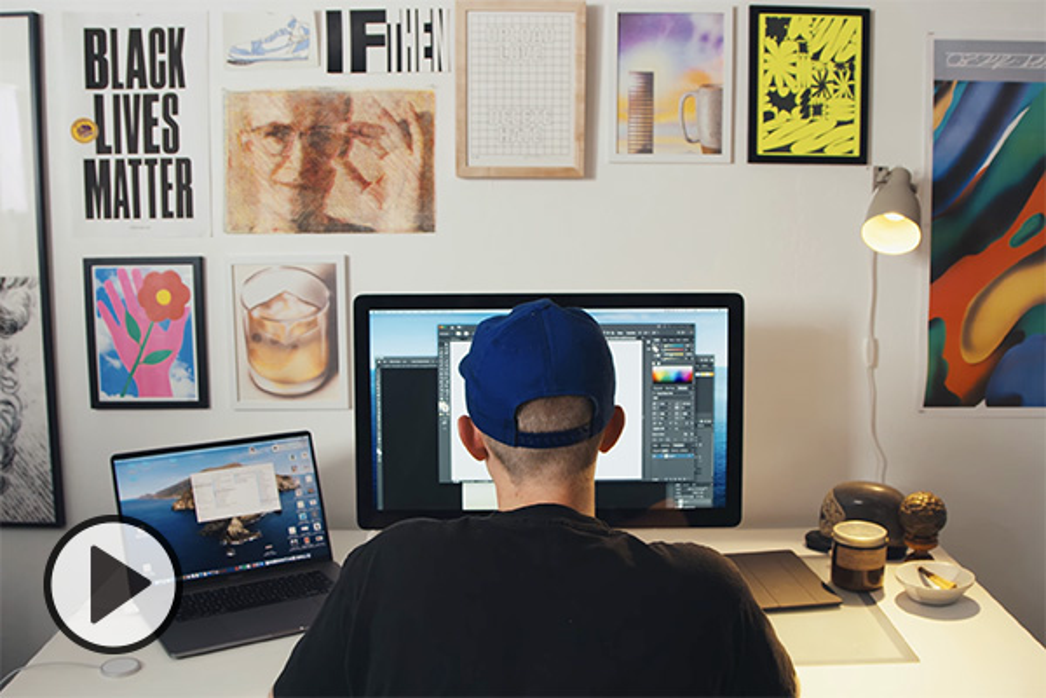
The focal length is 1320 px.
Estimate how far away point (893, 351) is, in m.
2.466
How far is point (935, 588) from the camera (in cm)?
209.4
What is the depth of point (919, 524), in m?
2.262
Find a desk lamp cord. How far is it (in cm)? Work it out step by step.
Location: (872, 370)
Endpoints: (872, 252), (879, 480)
Apparent span = √((879 − 872)² + (480 − 252)²) = 228 px
Physical span ≈ 42.5 cm
Distance from the camera = focal length × physical span / apparent span = 1320 × 42.5 / 228 = 246.1 cm
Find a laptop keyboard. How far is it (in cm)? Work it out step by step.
Location: (251, 595)
Endpoints: (178, 609), (330, 580)
Apparent span = √((330 − 178)² + (609 − 580)²) = 155 px
Physical span ≈ 24.8 cm
Distance from the camera = focal length × physical span / apparent span = 1320 × 24.8 / 155 = 211.2 cm
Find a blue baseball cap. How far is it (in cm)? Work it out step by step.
Location: (537, 370)
Endpoints: (466, 388), (609, 355)
Apparent span = √((609 − 466)² + (388 − 355)²) = 147 px
Physical span ≈ 19.1 cm
Distance from the camera = focal length × physical span / apparent span = 1320 × 19.1 / 147 = 171.5 cm
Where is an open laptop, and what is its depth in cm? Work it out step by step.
Location: (234, 534)
Endpoints: (190, 445), (283, 634)
Apparent span = √((283 − 190)² + (634 − 445)²) = 211 px
Physical span ≈ 34.6 cm
Distance from the camera = focal length × physical span / apparent span = 1320 × 34.6 / 211 = 216.5 cm
